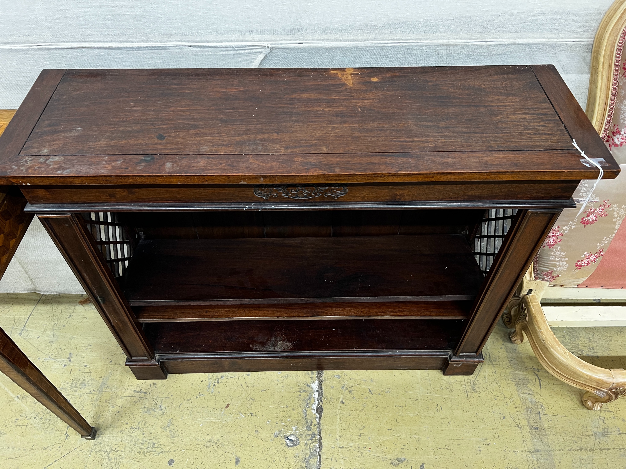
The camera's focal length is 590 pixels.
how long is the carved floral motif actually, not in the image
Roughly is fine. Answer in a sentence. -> My estimate is 0.17 metres.
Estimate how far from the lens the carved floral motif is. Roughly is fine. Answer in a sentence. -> It's about 1.08 metres away.
